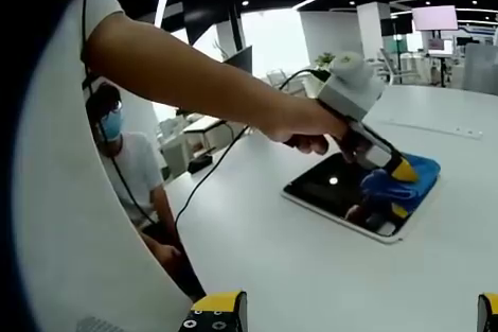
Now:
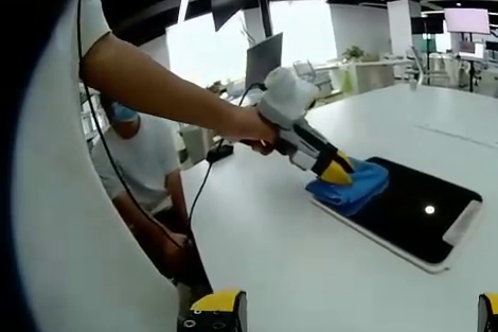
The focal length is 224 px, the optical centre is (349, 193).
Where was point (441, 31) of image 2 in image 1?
[410, 31]
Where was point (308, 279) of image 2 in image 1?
[287, 263]
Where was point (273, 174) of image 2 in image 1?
[252, 178]
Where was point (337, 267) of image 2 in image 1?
[312, 250]
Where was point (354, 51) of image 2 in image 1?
[326, 57]
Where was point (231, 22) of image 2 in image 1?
[205, 37]
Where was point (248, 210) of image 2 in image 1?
[231, 211]
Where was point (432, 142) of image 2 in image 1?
[399, 136]
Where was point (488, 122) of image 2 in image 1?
[455, 113]
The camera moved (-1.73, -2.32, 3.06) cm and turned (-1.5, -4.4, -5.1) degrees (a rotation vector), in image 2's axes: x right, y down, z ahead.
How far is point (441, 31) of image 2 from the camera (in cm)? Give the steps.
Same point in image 1: (410, 31)
Lens distortion: too large to triangulate
Estimated depth ≈ 304.0 cm
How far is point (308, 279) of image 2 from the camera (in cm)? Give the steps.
Same point in image 1: (287, 263)
Lens distortion: too large to triangulate
Estimated depth ≈ 23.5 cm
